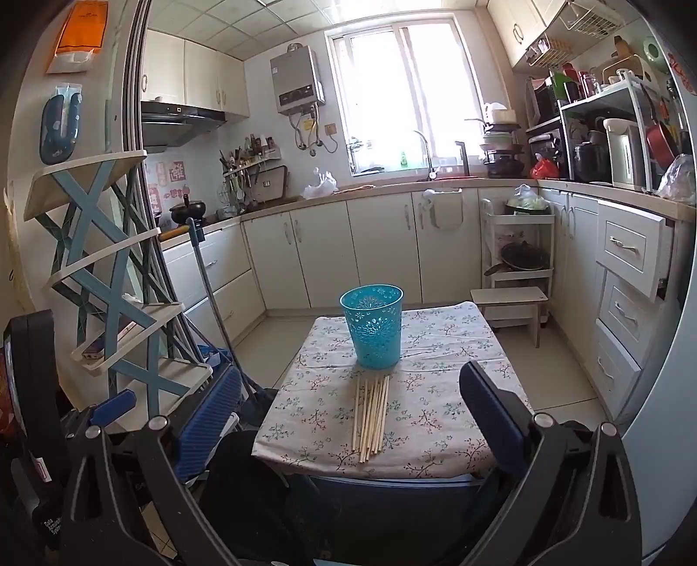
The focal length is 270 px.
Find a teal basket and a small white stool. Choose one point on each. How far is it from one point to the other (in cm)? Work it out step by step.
Teal basket: pixel (381, 321), depth ≈ 53.1 cm
Small white stool: pixel (504, 295), depth ≈ 111.5 cm
Gap in the image plane ≈ 66.7 cm
Depth gap = 111.5 − 53.1 = 58.4 cm
Straight-line distance = √(gap in the image plane² + depth gap²) = √(66.7² + 58.4²) = 88.7 cm
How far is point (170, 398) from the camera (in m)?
0.440
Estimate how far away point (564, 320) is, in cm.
100.6
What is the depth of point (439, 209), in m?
1.253
